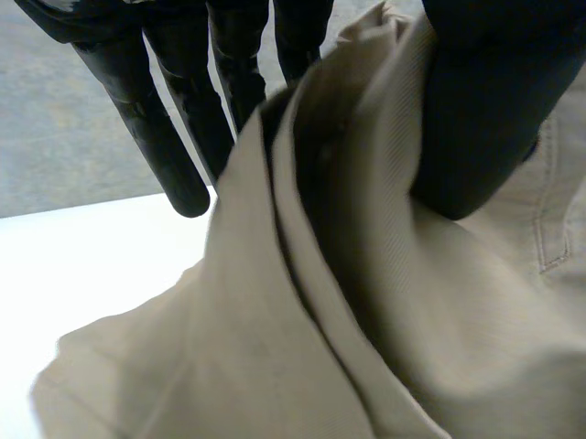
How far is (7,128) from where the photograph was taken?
55.2 centimetres

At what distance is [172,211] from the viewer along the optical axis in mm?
579

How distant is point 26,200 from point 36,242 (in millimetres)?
154

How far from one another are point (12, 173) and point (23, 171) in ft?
0.052

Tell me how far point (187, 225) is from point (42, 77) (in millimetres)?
316

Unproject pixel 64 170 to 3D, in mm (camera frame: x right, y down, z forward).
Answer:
(-383, -87, 595)

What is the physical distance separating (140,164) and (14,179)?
7.72 inches

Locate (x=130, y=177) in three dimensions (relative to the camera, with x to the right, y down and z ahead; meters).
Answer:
(-0.286, -0.078, 0.628)

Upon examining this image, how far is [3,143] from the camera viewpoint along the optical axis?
1.828 feet

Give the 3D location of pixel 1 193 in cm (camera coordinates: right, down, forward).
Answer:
(-47.7, -4.8, 58.1)

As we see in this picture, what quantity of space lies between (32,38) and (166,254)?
0.380 meters

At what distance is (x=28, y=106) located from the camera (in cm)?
54.9

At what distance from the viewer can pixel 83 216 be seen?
570mm

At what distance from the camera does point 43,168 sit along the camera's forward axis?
23.06 inches

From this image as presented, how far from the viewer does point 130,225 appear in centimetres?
54.1

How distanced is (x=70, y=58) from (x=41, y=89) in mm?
65

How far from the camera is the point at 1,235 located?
1.678 ft

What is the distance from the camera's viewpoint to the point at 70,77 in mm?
550
